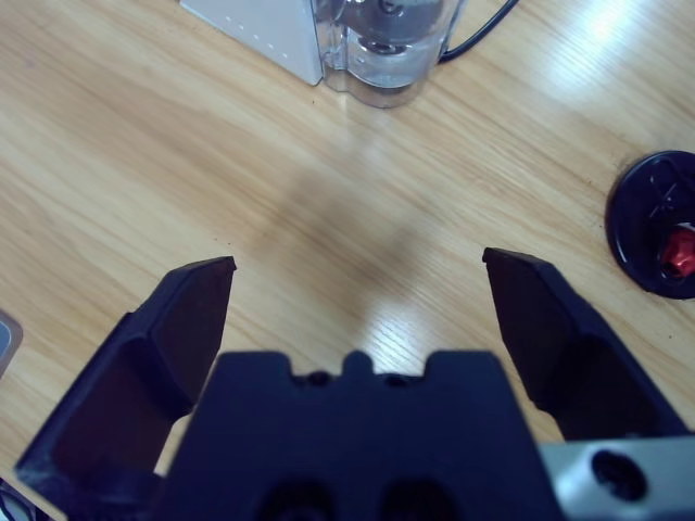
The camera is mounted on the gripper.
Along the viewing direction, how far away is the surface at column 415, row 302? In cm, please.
Looks like 23.8 cm.

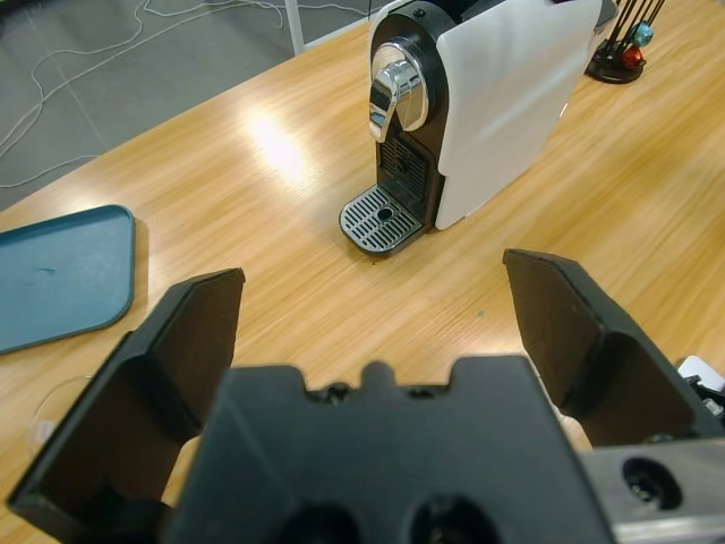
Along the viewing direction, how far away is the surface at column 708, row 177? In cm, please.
Looks like 43.9 cm.

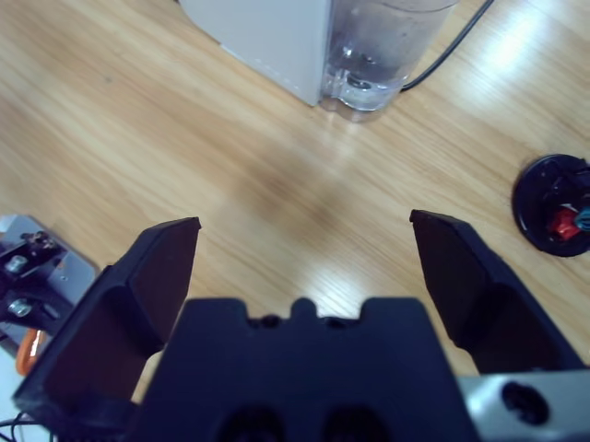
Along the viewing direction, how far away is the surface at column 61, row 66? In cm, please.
Looks like 30.0 cm.

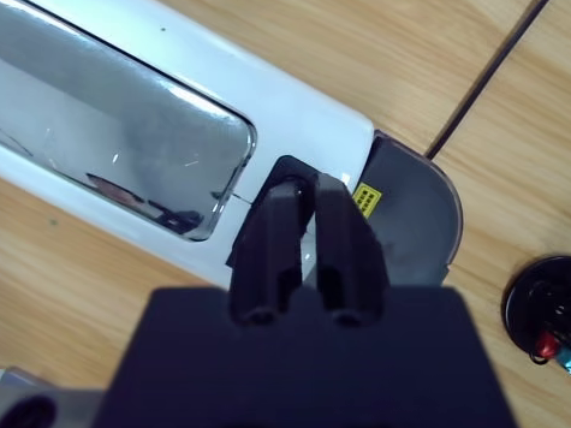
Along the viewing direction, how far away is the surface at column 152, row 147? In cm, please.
Looks like 12.9 cm.

